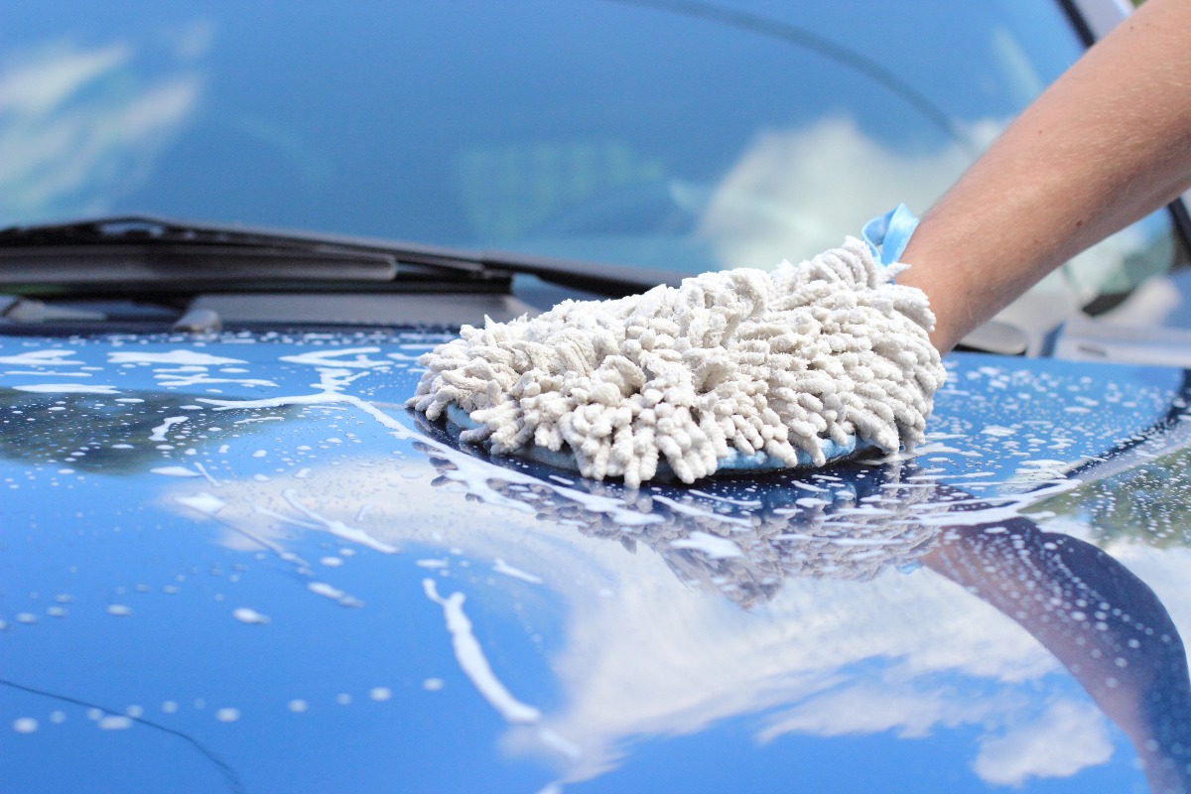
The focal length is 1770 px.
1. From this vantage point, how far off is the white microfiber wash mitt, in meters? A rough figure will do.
0.72
